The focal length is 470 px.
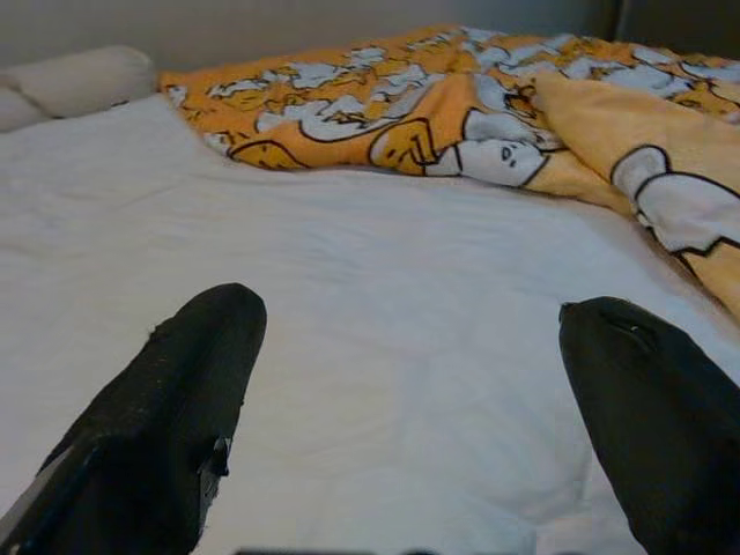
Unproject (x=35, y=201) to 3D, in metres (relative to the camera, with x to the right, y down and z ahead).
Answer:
(-0.476, -0.111, 0.659)

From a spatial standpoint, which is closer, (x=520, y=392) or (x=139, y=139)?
(x=520, y=392)

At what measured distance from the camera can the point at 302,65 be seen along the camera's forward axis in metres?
1.100

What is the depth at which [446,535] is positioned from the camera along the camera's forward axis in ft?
0.896

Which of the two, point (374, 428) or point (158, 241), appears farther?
point (158, 241)

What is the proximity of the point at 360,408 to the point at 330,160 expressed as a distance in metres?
0.404

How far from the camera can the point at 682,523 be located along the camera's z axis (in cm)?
6.6

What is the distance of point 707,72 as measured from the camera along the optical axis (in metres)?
0.792

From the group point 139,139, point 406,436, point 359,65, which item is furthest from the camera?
point 359,65

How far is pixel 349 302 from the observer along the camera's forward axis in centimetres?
42.5

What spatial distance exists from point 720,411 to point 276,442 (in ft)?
0.964

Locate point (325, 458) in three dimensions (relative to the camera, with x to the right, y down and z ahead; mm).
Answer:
(-32, 116, 307)

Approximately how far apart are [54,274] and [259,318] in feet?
1.679

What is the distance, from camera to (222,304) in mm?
89

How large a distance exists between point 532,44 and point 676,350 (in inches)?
46.41

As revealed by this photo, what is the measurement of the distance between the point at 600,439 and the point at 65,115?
1179mm

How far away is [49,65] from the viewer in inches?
38.71

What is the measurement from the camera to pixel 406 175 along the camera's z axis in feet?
2.028

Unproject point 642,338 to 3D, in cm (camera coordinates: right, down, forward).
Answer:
(4.3, 0.9, 7.7)

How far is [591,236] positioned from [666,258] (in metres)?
0.068

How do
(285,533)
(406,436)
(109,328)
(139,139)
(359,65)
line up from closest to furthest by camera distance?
(285,533) < (406,436) < (109,328) < (139,139) < (359,65)

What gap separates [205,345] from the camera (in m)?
0.074

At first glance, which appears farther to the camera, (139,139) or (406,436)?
(139,139)
